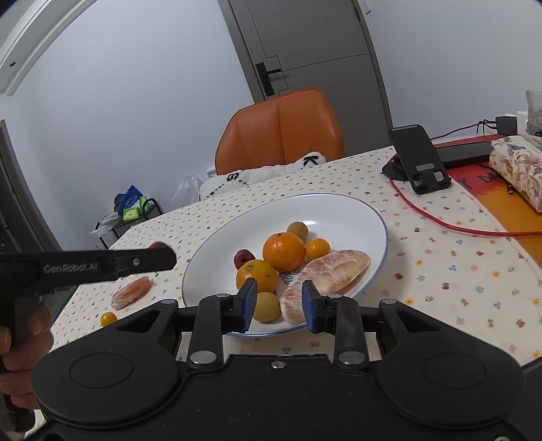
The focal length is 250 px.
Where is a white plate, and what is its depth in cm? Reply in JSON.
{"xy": [345, 221], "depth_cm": 27.4}
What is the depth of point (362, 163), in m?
0.454
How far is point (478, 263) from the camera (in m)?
0.180
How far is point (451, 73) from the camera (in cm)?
71.6
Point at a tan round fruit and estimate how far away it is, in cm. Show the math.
Location: (268, 305)
Edges: (264, 322), (271, 292)
Apparent span = sqrt((271 - 264)**2 + (322 - 292)**2) = 31 px
True span ~ 2.6 cm
Distance from the camera = focal length * true span / apparent span = 250 * 2.6 / 31 = 21.0 cm
